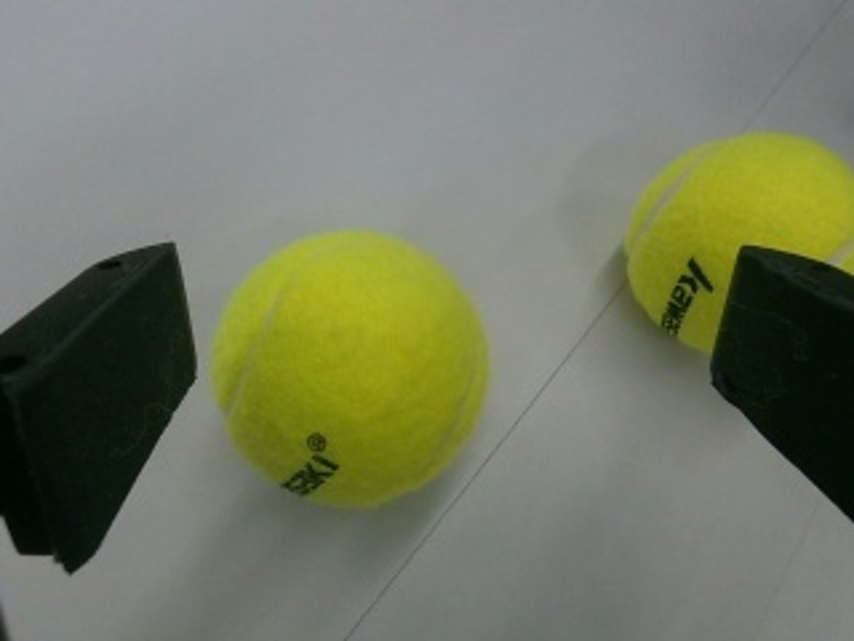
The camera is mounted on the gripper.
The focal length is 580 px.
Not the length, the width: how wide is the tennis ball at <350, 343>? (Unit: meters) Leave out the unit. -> 0.061
